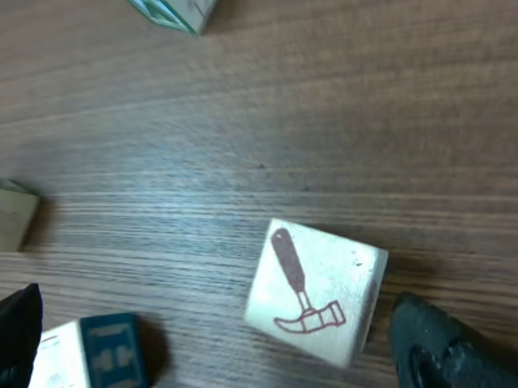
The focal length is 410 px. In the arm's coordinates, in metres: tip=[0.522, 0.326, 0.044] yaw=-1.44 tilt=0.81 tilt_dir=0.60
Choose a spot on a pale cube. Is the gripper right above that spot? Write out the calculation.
Pale cube: pixel (317, 280)
Going straight down, the gripper lands at: (245, 305)
Offset right in the image ≈ 0.020 m
Offset up in the image ≈ 0.006 m
Image right, in the arm's axes = (cos(yaw), sin(yaw)) = (cos(-1.44), sin(-1.44)) = (0.130, -0.991)
Image up, in the arm's axes = (-sin(yaw), cos(yaw)) = (0.991, 0.130)
Move = offset right * image right + offset up * image up = 0.020 * (0.130, -0.991) + 0.006 * (0.991, 0.130) = (0.009, -0.019) m
Target = tip + move = (0.522, 0.326) + (0.009, -0.019) = (0.531, 0.307) m
Length of the move = sqrt(0.009^2 + (-0.019)^2) = 0.021 m
Lined up (within 0.02 m)? 0.021 >= 0.02, so no
